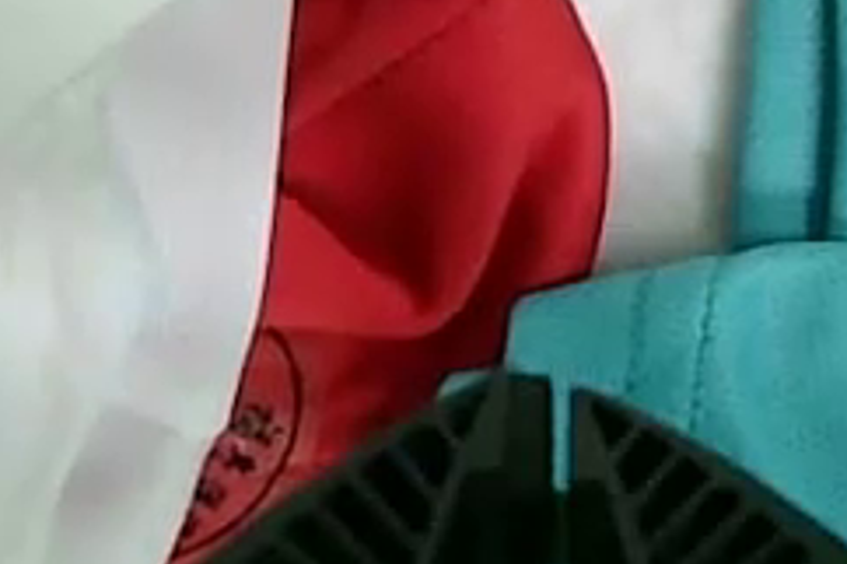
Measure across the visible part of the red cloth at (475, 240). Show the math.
Physical size ~ 3.3 cm
Edge pixels: (279, 200), (591, 264)
Apparent size = sqrt((591 - 279)**2 + (264 - 200)**2) = 318 px
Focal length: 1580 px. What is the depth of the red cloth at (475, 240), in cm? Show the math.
Distance = focal length * physical size / apparent size = 1580 * 3.3 / 318 = 16.4 cm
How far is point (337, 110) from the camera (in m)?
0.154
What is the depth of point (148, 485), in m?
0.151
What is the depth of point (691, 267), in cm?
16.9
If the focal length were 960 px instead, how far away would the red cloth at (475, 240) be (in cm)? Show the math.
Distance = focal length * physical size / apparent size = 960 * 3.3 / 318 = 10.0 cm
